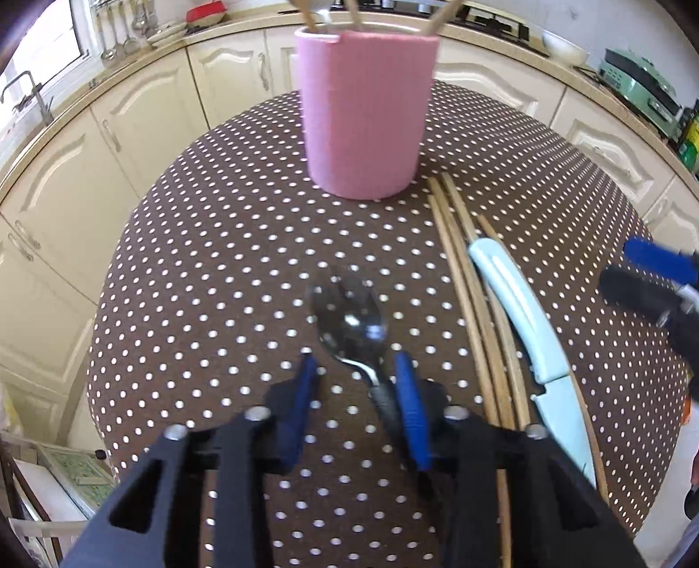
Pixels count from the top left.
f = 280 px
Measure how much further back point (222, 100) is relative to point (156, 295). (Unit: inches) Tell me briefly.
Around 26.5 inches, I think.
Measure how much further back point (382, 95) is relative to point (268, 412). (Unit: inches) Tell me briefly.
Around 1.3 inches, I think.
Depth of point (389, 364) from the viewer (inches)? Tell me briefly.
Somewhere near 5.1 inches.
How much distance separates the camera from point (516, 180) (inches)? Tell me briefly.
About 7.9 inches from the camera.
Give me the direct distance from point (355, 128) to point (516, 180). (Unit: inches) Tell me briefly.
6.4 inches
